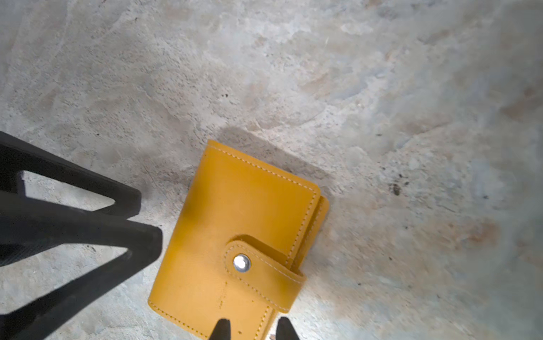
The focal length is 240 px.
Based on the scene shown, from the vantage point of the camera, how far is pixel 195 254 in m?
0.137

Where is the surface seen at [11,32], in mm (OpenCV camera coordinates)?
(-232, -114, 203)

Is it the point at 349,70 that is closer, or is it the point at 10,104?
the point at 349,70

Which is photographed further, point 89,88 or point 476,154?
point 89,88

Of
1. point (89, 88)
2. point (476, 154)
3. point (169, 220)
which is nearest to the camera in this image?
point (476, 154)

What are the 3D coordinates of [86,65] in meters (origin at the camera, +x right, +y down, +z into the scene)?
(-0.148, -0.078, 0.186)

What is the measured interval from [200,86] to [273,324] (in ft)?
0.504

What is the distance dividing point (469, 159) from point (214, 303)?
0.519 feet

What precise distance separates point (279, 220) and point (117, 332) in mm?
150

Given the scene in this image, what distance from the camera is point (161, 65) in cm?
17.4

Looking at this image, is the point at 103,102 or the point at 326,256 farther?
the point at 103,102

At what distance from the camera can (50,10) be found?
0.647ft

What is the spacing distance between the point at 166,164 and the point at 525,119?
8.11 inches

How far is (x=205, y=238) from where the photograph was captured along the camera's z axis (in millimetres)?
137

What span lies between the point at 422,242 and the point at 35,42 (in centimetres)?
32.3

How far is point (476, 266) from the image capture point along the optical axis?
0.433 ft

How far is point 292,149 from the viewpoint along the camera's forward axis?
15.3cm

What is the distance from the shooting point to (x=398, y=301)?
0.445 feet

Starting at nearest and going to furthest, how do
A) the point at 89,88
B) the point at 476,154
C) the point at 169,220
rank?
the point at 476,154 < the point at 169,220 < the point at 89,88

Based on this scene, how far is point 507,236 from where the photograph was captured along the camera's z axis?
131 millimetres

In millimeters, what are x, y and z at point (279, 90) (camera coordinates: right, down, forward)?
(4, -46, 158)

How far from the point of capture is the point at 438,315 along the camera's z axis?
0.433 feet

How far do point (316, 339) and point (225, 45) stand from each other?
0.605 ft
